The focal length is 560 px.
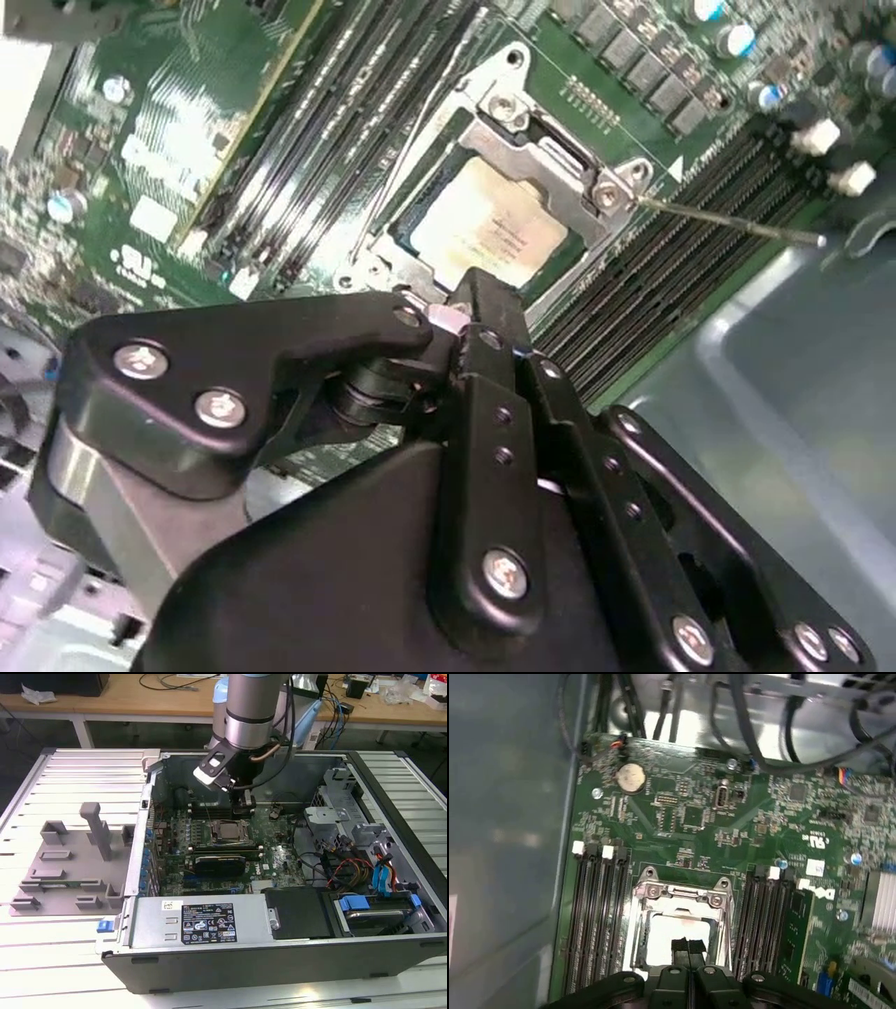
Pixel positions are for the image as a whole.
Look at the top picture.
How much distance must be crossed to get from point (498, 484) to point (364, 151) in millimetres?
139

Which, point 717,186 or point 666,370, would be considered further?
point 666,370

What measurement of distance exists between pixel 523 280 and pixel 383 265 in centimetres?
5.1

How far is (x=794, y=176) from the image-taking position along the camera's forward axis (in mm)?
186

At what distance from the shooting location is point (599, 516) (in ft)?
0.27

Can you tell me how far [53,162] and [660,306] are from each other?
0.728ft

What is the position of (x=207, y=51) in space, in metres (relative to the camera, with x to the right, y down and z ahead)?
(-0.074, -0.087, 0.170)

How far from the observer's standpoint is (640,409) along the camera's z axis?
22.3cm

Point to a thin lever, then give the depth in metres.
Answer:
(731, 222), 0.195 metres

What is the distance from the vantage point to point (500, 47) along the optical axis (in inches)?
6.71

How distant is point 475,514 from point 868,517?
4.91 inches

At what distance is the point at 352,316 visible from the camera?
0.341 feet

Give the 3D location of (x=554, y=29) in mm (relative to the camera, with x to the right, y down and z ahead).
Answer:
(33, -93, 168)

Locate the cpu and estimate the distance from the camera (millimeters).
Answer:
[491,225], 189 millimeters

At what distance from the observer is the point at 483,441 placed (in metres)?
0.08

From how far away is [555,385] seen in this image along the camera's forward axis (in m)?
0.12

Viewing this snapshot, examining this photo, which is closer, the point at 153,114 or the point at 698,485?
the point at 698,485

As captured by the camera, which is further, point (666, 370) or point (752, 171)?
point (666, 370)

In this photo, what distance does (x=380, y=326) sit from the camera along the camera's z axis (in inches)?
4.18
